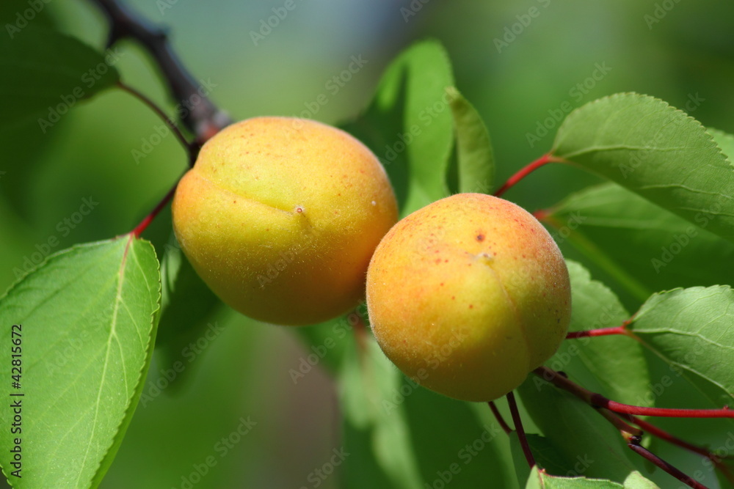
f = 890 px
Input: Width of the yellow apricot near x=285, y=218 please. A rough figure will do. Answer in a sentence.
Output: To fit around the yellow apricot near x=285, y=218, the fingers should spread 4 cm.
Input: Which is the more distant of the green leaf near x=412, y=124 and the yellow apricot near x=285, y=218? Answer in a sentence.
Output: Seen from the camera, of the green leaf near x=412, y=124 and the yellow apricot near x=285, y=218 the further one is the green leaf.
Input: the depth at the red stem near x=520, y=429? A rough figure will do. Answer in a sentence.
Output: The red stem near x=520, y=429 has a depth from the camera of 17 cm.
